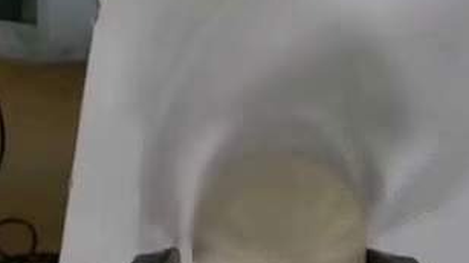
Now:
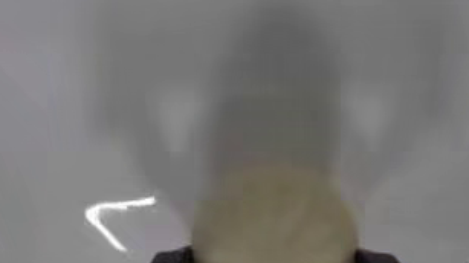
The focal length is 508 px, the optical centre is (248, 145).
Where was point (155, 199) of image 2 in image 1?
out of view
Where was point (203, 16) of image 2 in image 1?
[460, 170]
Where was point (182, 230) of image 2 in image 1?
out of view
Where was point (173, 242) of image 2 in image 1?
out of view
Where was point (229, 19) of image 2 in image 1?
out of view
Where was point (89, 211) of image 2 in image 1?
out of view
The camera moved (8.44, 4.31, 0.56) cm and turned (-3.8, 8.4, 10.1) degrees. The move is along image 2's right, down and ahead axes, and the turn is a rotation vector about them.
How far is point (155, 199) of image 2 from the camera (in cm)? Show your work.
Same point in image 1: out of view, so can't triangulate
Estimated depth ≈ 25.1 cm
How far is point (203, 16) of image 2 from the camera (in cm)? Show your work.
Same point in image 1: (460, 170)
Lens distortion: small
Corrected for the turn = (460, 170) rotated by (3.8, -8.4, -10.1) degrees = (376, 107)
Disparity in x = 376 - 203 = 173 px
Pixels from centre = 376 - 248 = 128 px
Depth = (focal length × move right - pixels from centre × move ahead) / disparity = (508 × 8.44 - 128 × 0.56) / 173 = (4287.52 - 71.68) / 173 = 4215.84 / 173 = 24.4 cm
